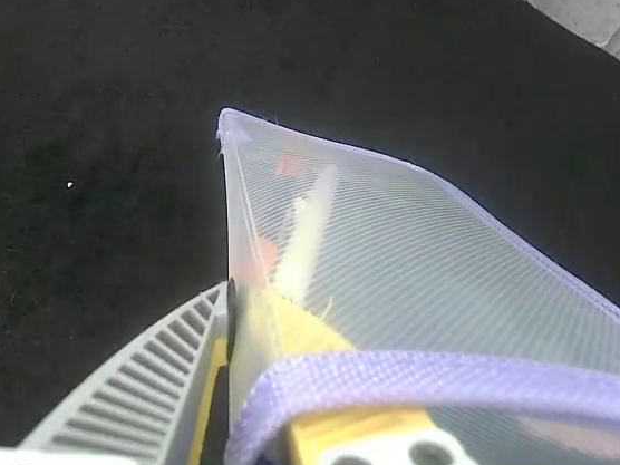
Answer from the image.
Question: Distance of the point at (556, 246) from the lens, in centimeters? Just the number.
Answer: 30.5

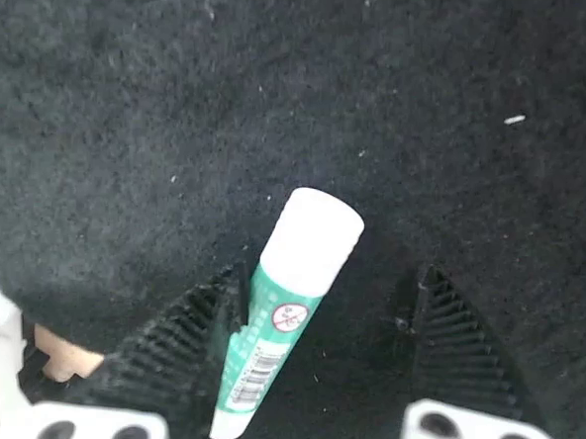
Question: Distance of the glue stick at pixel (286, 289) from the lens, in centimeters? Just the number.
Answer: 12.5

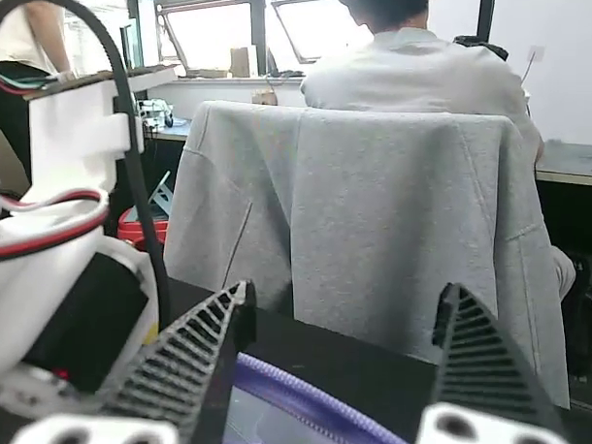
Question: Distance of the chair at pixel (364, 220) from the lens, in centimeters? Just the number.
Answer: 53.7

